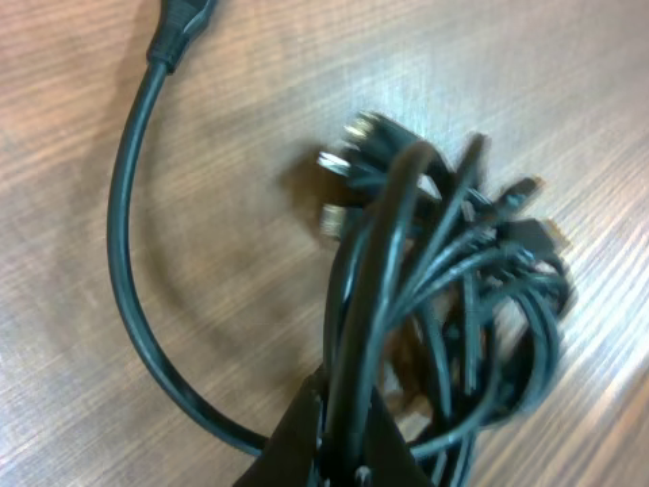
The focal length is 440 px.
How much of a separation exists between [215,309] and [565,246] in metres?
0.177

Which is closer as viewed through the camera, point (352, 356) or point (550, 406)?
point (352, 356)

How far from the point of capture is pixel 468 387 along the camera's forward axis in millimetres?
140

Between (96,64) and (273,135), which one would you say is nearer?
(96,64)

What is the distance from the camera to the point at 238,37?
14.8 centimetres

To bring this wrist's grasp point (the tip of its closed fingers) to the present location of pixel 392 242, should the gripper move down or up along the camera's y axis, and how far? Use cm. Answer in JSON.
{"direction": "up", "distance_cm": 3.4}

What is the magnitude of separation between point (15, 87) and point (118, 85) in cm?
2.5

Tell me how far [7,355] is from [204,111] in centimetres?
8.8

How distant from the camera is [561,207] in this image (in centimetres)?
21.9

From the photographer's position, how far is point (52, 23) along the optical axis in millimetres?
125

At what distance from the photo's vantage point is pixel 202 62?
0.142 meters

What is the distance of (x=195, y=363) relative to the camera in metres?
0.138

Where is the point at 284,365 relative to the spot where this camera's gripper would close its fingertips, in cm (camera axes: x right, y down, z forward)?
(-1.6, 0.8, 5.6)

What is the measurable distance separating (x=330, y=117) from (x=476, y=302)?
0.084 meters

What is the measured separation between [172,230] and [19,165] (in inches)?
1.67

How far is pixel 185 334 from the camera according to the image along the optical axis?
0.137 m

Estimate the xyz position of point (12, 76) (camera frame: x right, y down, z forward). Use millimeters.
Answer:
(-84, -45, 120)

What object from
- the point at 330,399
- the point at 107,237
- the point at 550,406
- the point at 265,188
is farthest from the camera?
the point at 550,406

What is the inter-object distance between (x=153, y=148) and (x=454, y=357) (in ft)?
0.382

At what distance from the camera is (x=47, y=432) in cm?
12.1

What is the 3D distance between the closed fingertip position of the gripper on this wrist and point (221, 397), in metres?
0.060

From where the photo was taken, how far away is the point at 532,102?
21.1cm

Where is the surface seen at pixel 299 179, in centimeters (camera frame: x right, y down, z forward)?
(-0.9, -2.3, 15.6)

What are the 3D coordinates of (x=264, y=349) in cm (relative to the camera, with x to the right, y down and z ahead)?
(-2.0, 3.6, 14.8)

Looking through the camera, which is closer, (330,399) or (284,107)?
(330,399)

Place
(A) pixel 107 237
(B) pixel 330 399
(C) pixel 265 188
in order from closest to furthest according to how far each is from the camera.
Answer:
(B) pixel 330 399 → (A) pixel 107 237 → (C) pixel 265 188

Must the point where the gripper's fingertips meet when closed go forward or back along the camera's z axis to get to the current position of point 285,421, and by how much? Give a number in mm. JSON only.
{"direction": "back", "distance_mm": 24}
